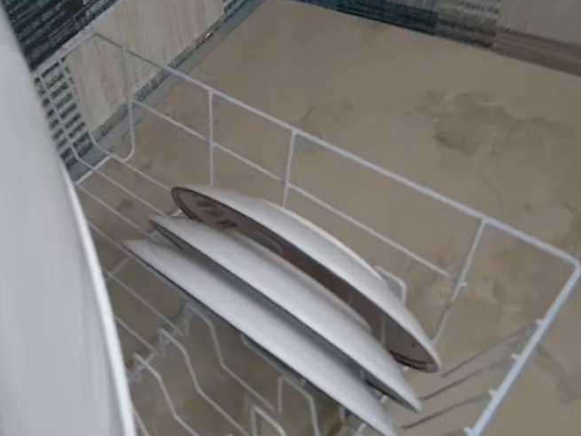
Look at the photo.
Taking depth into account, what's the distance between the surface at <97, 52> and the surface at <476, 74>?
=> 0.400 m
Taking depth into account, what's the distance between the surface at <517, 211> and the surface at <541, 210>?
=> 0.018 m
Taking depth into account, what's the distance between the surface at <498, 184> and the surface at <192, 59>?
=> 0.372 m
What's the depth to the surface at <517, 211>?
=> 0.582 m
